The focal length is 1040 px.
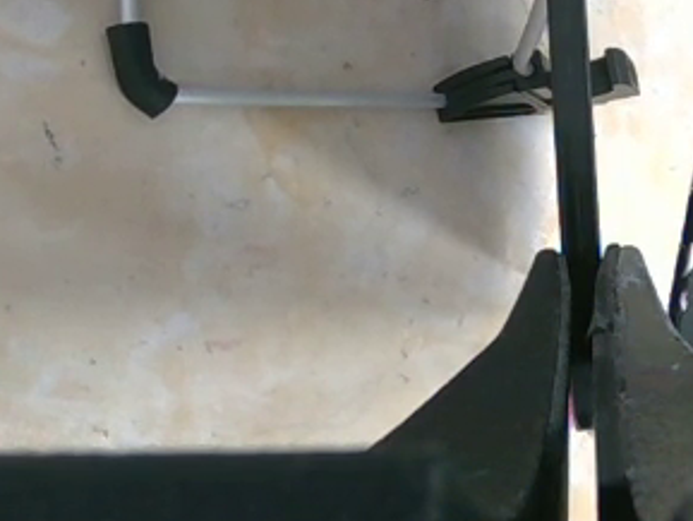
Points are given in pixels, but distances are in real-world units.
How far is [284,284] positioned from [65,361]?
0.201ft

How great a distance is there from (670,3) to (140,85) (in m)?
0.227

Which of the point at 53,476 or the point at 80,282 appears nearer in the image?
the point at 53,476

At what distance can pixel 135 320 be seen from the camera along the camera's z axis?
0.964 feet

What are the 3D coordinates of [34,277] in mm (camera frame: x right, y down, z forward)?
(-74, 3, 283)

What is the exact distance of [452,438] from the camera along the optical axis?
8.6cm

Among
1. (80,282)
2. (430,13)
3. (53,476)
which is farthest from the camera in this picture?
(430,13)

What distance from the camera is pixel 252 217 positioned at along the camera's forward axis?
1.021 ft

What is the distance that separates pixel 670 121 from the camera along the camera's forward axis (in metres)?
0.403

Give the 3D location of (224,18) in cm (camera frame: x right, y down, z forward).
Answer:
(-3.4, -7.0, 30.9)

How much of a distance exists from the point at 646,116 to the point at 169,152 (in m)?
0.192

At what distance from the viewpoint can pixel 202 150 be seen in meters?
0.304

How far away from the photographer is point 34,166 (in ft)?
0.931

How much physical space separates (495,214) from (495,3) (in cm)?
7.5

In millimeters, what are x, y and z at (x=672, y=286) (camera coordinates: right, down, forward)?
(128, 11, 397)

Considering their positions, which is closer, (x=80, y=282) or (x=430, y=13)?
(x=80, y=282)

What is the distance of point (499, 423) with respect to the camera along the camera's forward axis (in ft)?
0.283

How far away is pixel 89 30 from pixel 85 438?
0.105 m

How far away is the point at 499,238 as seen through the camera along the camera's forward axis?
1.162 ft

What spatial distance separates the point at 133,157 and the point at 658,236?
204mm

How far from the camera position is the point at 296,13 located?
0.321m

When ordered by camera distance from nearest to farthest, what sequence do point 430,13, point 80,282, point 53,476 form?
point 53,476, point 80,282, point 430,13
